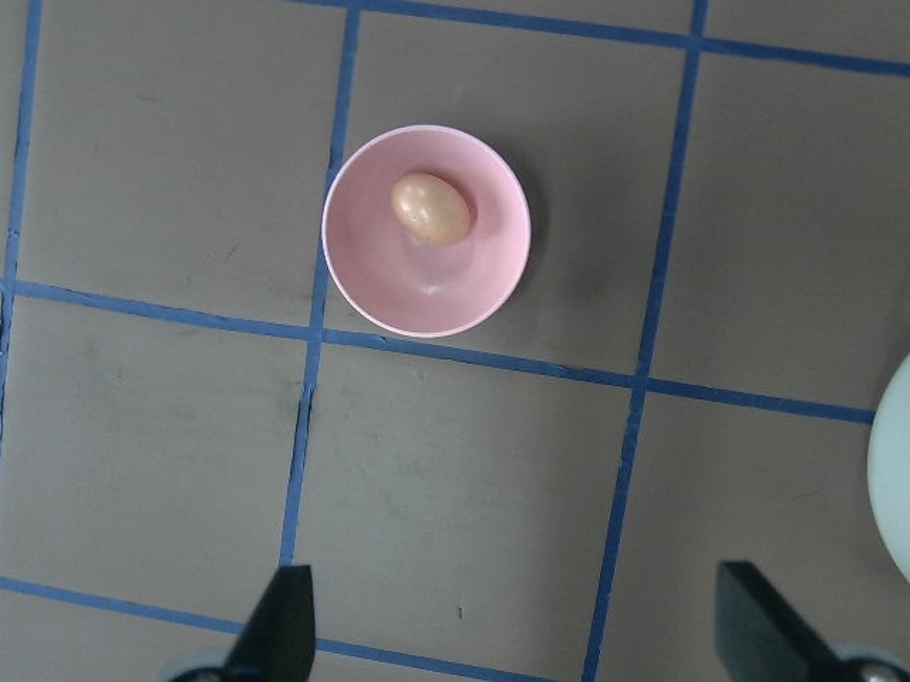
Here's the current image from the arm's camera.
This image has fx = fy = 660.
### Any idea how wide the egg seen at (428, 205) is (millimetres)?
42 mm

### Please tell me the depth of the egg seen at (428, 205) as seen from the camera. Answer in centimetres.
44.6 cm

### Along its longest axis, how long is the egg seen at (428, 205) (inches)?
2.3 in

